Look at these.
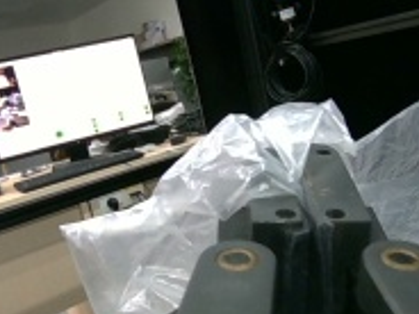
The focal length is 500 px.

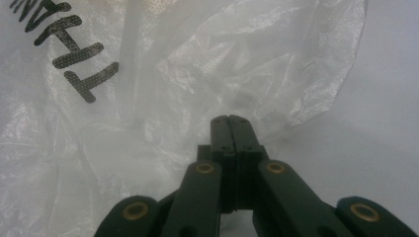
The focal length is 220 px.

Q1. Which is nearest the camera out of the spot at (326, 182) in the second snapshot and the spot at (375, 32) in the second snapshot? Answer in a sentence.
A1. The closer one is the spot at (326, 182) in the second snapshot.

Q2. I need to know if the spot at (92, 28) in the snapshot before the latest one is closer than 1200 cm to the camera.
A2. Yes.

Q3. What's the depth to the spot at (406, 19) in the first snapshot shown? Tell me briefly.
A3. Estimated at 110 cm.

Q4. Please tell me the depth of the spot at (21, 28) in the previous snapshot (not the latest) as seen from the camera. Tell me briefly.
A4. Roughly 596 cm from the viewpoint.

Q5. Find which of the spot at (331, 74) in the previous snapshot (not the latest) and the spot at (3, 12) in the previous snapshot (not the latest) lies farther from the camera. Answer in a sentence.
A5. The more distant is the spot at (3, 12) in the previous snapshot (not the latest).

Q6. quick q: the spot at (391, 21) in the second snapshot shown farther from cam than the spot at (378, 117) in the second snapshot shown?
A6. Yes.

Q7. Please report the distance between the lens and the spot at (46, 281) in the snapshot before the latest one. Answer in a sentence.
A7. It's roughly 167 cm from the lens.

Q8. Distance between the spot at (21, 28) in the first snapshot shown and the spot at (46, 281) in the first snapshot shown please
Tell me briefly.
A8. Somewhere around 499 cm.

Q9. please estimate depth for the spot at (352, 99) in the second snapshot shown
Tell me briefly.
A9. Close to 14 cm.

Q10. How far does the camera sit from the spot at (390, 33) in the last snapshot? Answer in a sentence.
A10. It's about 15 cm away.

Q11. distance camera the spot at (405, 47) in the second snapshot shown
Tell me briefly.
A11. 15 cm or so.

